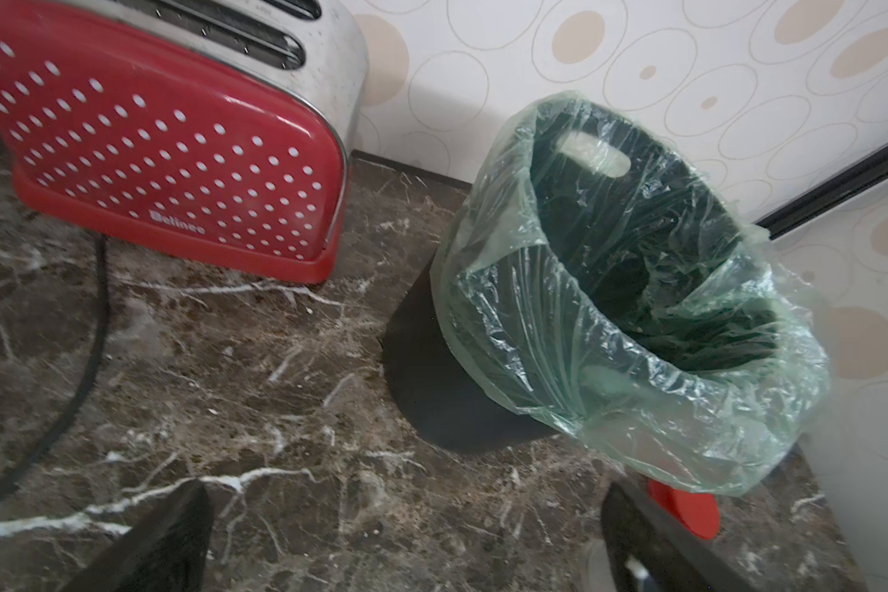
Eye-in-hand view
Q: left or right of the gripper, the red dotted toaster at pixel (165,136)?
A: left
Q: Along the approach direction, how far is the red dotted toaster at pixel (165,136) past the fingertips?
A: 21.5cm
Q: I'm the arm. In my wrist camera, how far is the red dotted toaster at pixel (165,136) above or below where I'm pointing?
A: up 5.0cm
